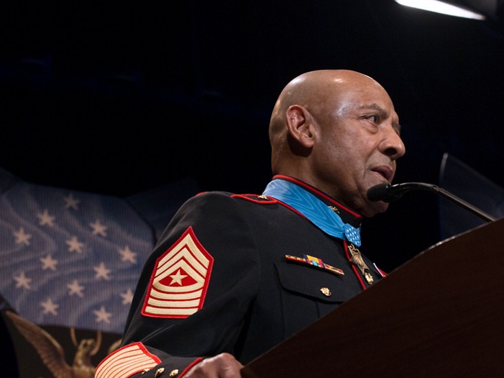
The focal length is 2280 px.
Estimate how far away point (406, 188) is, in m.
3.88
